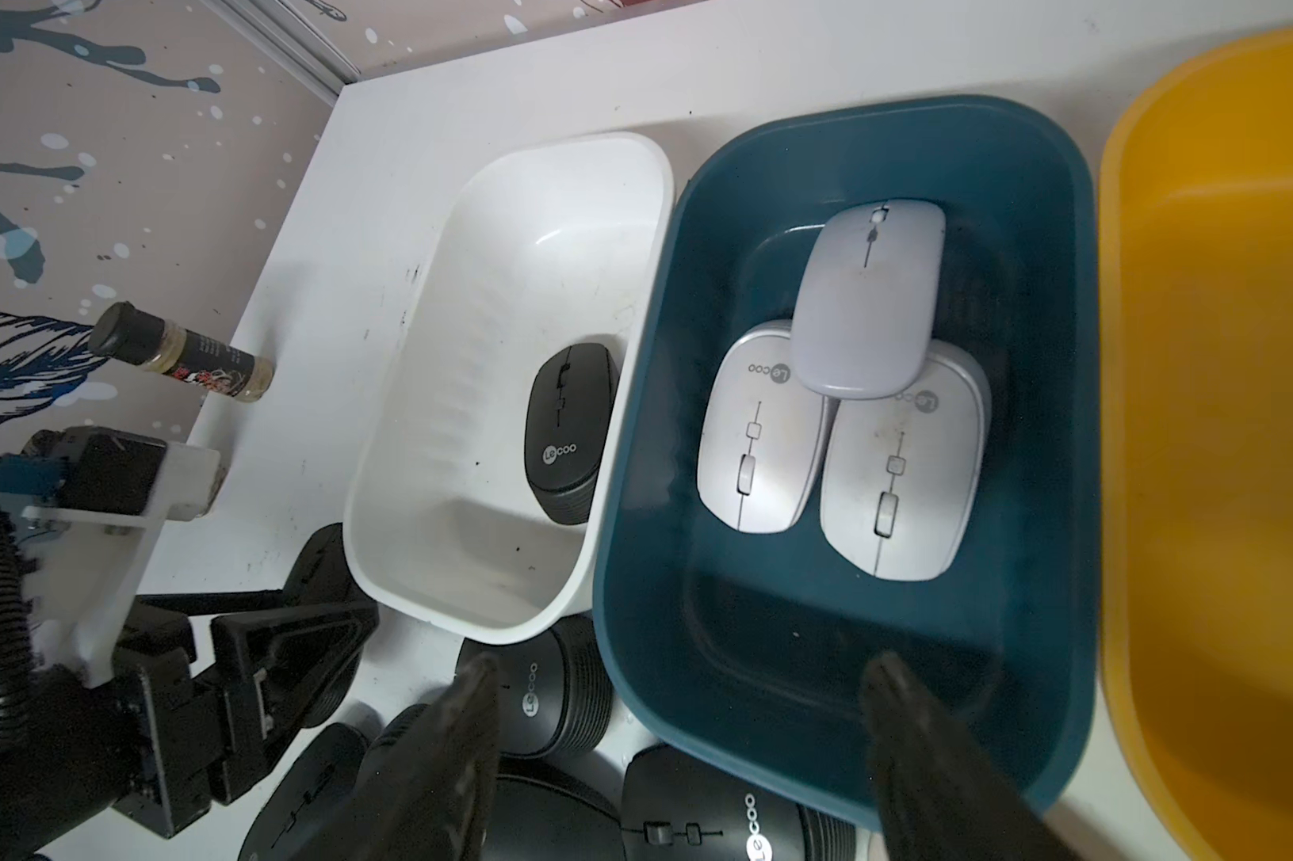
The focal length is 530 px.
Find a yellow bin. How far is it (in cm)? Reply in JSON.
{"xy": [1276, 162], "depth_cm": 20.8}
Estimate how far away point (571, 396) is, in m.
0.295
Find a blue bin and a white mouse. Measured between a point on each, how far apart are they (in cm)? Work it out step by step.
Blue bin: at (743, 625), depth ≈ 24.6 cm
White mouse: at (906, 443), depth ≈ 21.5 cm
Difference in the image plane ≈ 10.3 cm
Depth difference = 24.6 - 21.5 = 3.1 cm
Total distance = √(difference in the image plane² + depth difference²) = √(10.3² + 3.1²) = 10.8 cm
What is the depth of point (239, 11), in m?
0.547
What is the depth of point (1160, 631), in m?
0.190
